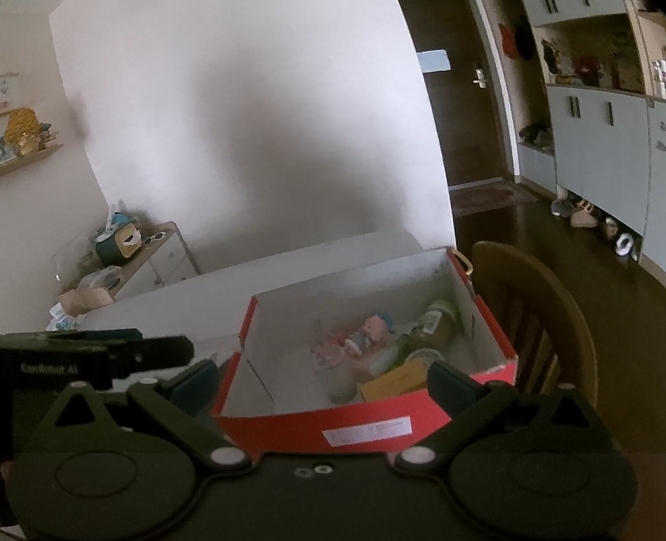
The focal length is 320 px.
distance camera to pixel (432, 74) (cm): 232.0
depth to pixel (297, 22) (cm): 99.0
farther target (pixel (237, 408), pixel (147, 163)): pixel (147, 163)
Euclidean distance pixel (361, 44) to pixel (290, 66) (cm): 29.6
